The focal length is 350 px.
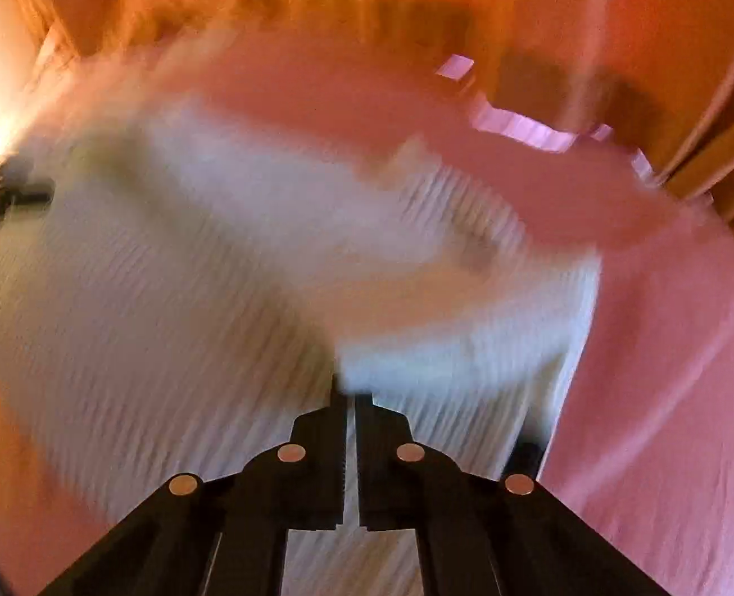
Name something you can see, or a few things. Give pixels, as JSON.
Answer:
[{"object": "blanket", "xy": [689, 371]}]

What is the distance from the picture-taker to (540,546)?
49mm

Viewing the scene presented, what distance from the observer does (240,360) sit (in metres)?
0.17

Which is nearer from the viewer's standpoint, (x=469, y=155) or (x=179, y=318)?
(x=179, y=318)

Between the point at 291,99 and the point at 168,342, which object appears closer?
the point at 168,342

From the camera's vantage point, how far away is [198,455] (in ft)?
0.46

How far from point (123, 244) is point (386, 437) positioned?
0.719ft

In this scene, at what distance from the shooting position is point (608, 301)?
191mm

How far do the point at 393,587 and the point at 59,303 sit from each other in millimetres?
268

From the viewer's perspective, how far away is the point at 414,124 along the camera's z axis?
274 millimetres

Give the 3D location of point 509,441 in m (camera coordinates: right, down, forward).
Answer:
(0.070, 0.069, 0.149)

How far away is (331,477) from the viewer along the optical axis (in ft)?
0.25

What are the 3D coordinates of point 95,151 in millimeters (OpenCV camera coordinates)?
(-278, -153, 253)

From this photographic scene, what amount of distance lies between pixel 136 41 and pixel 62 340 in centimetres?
44.7

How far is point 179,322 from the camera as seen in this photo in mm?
173

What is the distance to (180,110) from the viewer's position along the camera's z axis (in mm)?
279

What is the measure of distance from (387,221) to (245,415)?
0.456 ft

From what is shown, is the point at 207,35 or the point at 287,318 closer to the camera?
the point at 287,318
